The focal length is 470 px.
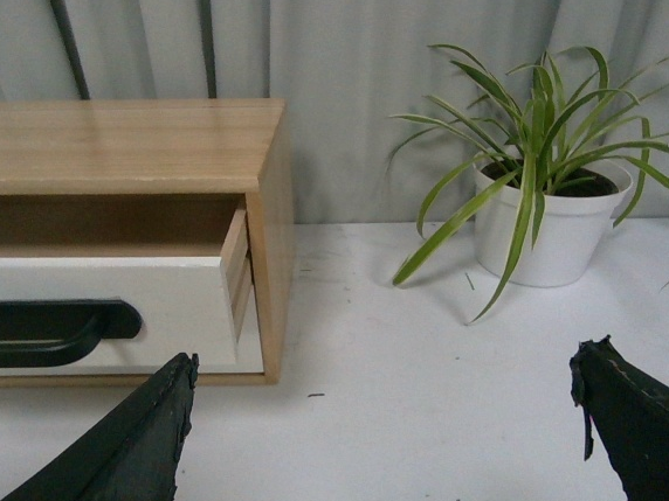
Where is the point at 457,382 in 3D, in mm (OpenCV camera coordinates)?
(116, 124, 438)

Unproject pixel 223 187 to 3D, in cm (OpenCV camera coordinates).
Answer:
(-7.8, -4.4, 32.7)

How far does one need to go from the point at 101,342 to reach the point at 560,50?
572 millimetres

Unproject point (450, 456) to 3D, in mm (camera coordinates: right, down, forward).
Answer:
(93, 165, 371)

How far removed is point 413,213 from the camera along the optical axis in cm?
70.0

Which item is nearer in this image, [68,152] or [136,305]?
[136,305]

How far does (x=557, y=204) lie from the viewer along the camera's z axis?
1.611 ft

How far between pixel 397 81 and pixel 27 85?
1.495 feet

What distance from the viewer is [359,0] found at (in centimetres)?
54.2

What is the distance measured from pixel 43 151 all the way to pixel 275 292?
227 millimetres

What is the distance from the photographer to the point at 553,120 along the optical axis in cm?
50.9

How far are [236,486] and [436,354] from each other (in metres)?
0.227

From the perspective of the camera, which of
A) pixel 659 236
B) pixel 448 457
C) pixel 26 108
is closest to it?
pixel 448 457

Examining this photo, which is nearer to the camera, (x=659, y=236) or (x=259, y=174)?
(x=259, y=174)

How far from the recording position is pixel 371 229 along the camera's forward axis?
69.4 cm

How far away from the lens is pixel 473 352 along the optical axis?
1.554 ft

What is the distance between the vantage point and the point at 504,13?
55.8 cm

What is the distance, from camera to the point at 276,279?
41.8 centimetres

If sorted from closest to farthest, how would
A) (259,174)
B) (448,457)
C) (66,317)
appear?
(66,317) → (259,174) → (448,457)

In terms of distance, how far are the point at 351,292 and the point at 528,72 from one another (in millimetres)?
362

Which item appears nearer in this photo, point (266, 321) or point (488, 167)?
point (266, 321)

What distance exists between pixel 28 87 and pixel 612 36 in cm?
70.1

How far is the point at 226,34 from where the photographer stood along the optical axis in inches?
21.42
